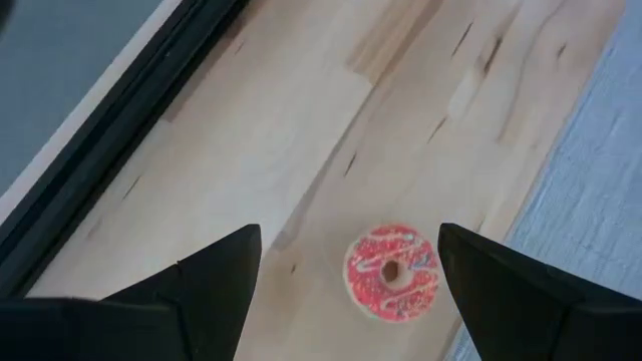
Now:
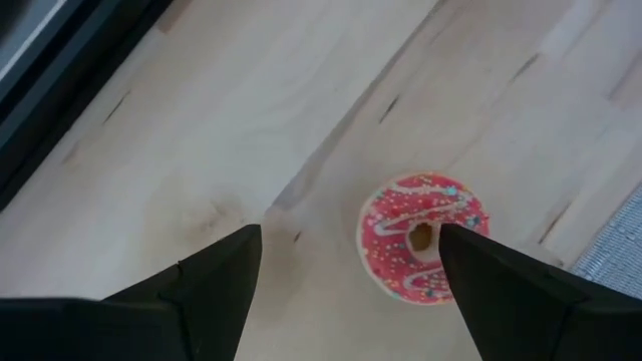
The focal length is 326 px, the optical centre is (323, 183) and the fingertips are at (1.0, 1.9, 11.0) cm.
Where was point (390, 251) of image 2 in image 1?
[369, 283]
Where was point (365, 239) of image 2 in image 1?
[350, 275]
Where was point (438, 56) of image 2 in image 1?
[379, 125]
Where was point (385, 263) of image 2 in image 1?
[366, 292]
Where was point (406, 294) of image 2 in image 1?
[382, 314]
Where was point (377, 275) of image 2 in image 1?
[360, 301]
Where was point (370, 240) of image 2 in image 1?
[354, 276]
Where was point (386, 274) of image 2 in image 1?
[367, 300]
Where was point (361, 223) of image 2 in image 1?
[346, 263]
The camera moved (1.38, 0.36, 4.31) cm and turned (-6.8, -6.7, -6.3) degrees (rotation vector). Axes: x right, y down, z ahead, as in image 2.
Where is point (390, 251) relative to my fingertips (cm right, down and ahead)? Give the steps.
Same point in image 1: (369, 283)
Lens distortion: small
Corrected for the turn = (369, 283) rotated by (6.8, 6.7, 6.3) degrees = (398, 250)
Parallax in x = 398 - 390 = 8 px, too small to triangulate
Estimated depth ≈ 12.8 cm
Right of the camera = (x - centre x) · depth / focal length = (390 - 323) · 12.8 / 326 = 2.6 cm
Down from the camera = (y - centre y) · depth / focal length = (251 - 183) · 12.8 / 326 = 2.7 cm
Offset = (right, down, depth) - fingertips = (2.6, 2.7, 12.8) - (1.0, 1.9, 11.0) = (1.6, 0.8, 1.8) cm
Would the fingertips close on that exact spot? maybe
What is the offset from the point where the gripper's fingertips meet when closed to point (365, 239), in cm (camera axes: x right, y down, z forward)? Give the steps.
Same point in image 1: (350, 275)
Lens distortion: small
Corrected for the turn = (350, 275) rotated by (6.8, 6.7, 6.3) degrees = (380, 240)
Parallax in x = 380 - 365 = 15 px
Pixels from centre = 380 - 323 = 57 px
Depth = (focal length · move right - pixels from centre · move ahead) / parallax = (326 · 1.38 - 57 · 4.31) / 15 = (449.88 - 245.67) / 15 = 204.21 / 15 = 13.6 cm
Right of the camera = (x - centre x) · depth / focal length = (365 - 323) · 13.6 / 326 = 1.8 cm
Down from the camera = (y - centre y) · depth / focal length = (239 - 183) · 13.6 / 326 = 2.3 cm
Offset = (right, down, depth) - fingertips = (1.8, 2.3, 13.6) - (1.0, 1.9, 11.0) = (0.8, 0.4, 2.6) cm
Would the fingertips close on that exact spot? no
